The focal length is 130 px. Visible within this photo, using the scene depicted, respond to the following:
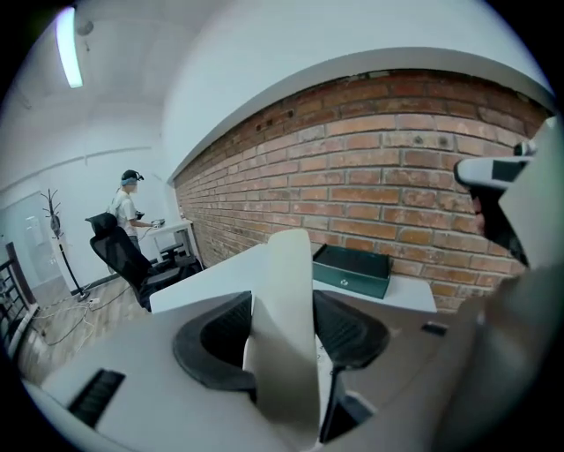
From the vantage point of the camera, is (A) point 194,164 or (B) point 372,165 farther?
(A) point 194,164

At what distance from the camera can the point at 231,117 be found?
1.730 feet

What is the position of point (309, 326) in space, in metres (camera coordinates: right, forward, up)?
(0.019, 0.078, -0.069)

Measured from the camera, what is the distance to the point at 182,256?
2.285m

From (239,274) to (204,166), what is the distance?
105.7 cm

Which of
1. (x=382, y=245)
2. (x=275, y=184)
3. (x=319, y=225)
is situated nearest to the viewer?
(x=382, y=245)

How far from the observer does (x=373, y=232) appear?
1.347 feet

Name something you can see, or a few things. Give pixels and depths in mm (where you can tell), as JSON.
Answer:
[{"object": "person", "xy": [128, 207]}, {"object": "handset", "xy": [286, 327], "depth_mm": 78}]

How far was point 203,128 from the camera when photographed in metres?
0.665

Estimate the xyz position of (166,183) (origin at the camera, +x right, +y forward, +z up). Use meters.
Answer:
(-2.144, 1.942, 0.793)

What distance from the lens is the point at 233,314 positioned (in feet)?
0.228

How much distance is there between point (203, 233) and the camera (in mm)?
1463

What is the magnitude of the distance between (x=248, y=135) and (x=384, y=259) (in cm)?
84.8

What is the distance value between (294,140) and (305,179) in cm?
17.3

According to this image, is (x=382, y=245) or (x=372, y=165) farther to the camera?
(x=382, y=245)

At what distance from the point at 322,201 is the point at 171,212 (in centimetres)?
277.2

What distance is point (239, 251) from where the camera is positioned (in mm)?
997

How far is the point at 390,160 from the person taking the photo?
320mm
